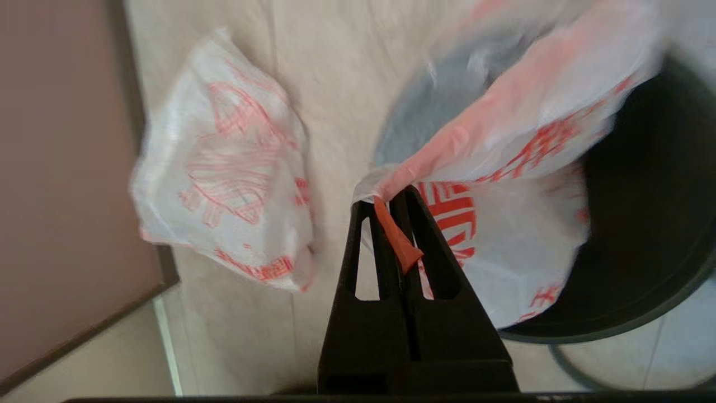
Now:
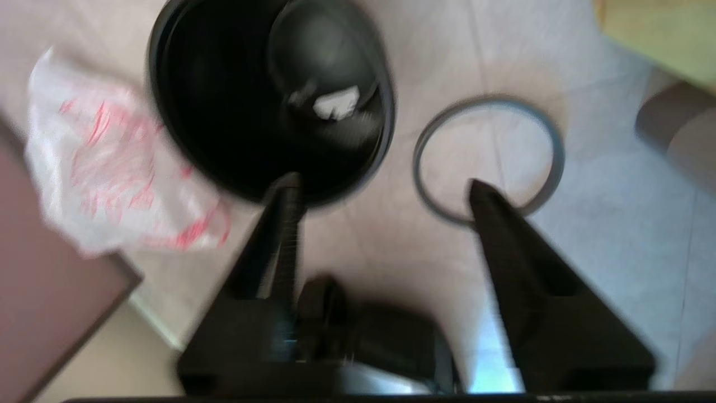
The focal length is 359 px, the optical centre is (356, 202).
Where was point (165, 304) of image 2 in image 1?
[185, 317]
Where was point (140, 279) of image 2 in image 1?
[174, 282]
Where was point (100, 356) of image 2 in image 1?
[96, 351]
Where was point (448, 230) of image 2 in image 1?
[555, 383]
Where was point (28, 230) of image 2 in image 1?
[101, 191]
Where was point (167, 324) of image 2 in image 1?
[174, 339]
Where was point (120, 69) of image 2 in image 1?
[280, 71]
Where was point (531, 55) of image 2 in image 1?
out of view
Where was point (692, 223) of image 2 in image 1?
out of view
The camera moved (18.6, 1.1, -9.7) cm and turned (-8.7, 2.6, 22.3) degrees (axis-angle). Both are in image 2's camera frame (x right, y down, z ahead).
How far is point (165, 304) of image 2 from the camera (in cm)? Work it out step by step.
Match in image 1: (185, 317)
Lens distortion: small
With the camera's turn undone = (185, 317) rotated by (8.7, -2.6, -22.3) degrees = (219, 319)
Disparity in x = 219 - 165 = 54 px
Pixels from centre = 219 - 356 = -137 px
Depth = (focal length * move right - pixels from centre * move ahead) / disparity = (359 * 18.6 - (-137) * (-9.7)) / 54 = (6677.4 - 1328.9) / 54 = 5348.5 / 54 = 99.0 cm
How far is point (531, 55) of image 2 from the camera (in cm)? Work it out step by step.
Match in image 1: out of view, so can't triangulate
Depth ~ 52.8 cm
